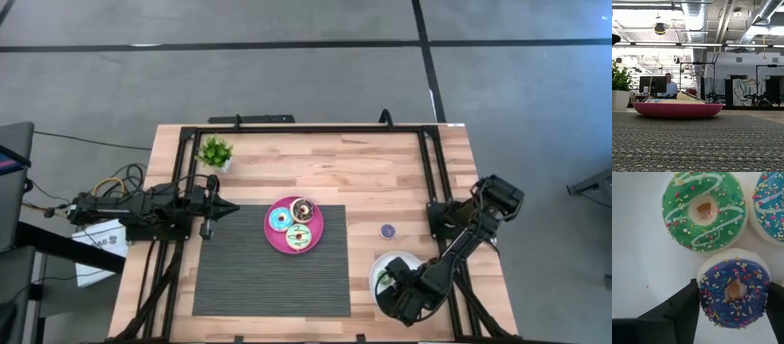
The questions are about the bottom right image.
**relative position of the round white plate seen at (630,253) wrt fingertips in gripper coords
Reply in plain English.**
The arm brings its fingertips to the round white plate seen at (630,253) by translating the gripper 6.6 centimetres to the left, 2.4 centimetres up and 0.1 centimetres back.

